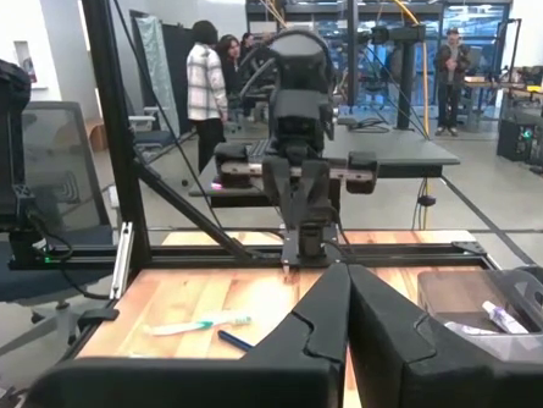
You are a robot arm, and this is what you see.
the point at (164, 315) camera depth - 705 millimetres
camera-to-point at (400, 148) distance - 1223 millimetres
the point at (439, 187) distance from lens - 3855 millimetres
